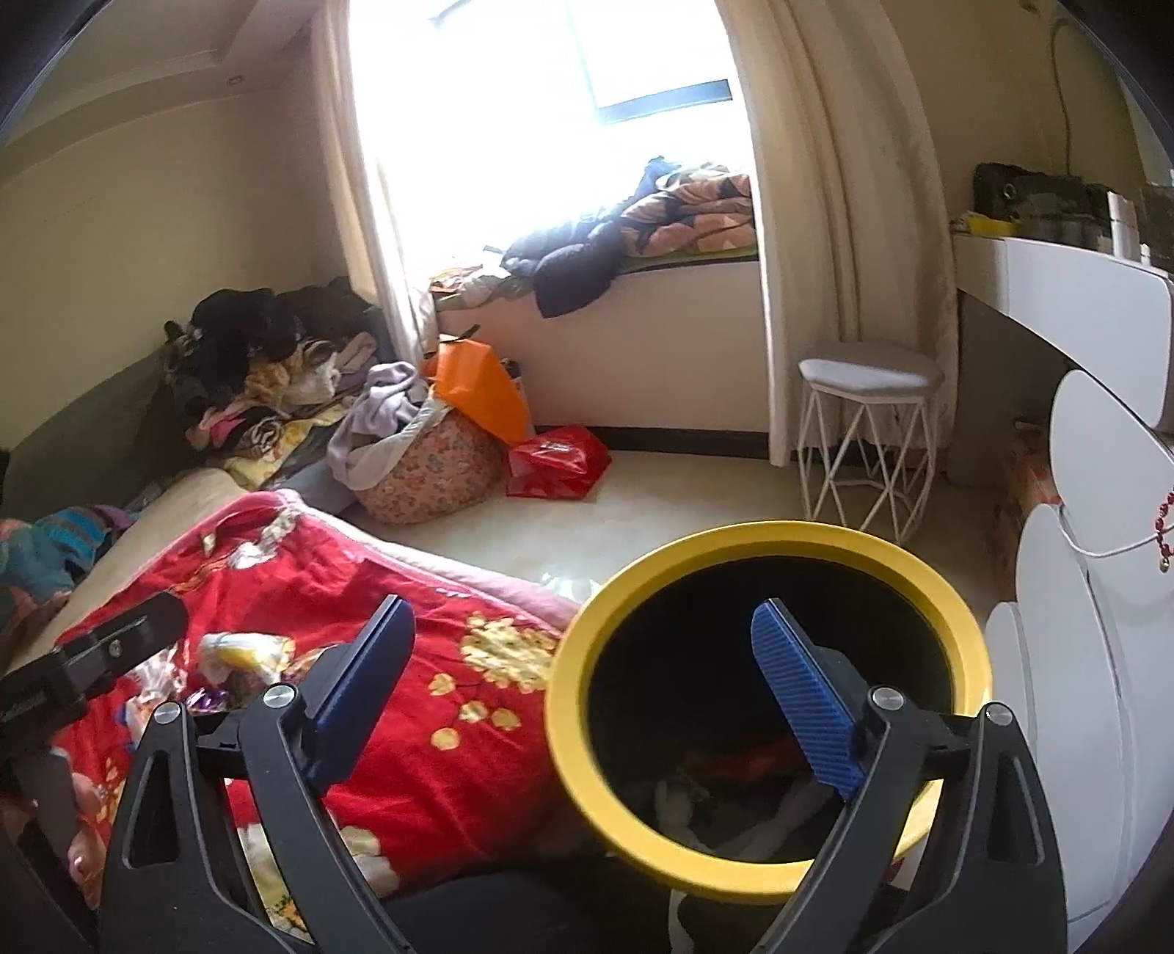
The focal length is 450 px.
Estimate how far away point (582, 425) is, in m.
1.694
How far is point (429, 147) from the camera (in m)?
1.630
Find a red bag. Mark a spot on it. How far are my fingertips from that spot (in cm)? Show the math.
Where the fingertips would meet: at (588, 606), depth ≈ 12.9 cm
Red bag: at (556, 465), depth ≈ 146.5 cm
Ahead = object depth − fingertip depth = 146.5 − 12.9 = 133.6 cm
Right of the fingertips ≈ -9.3 cm
Down from the fingertips ≈ -9.1 cm
Total distance = √(ahead² + right² + down²) = √(133.6² + (-9.3)² + (-9.1)²) = 134.2 cm
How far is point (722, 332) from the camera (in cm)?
124.4
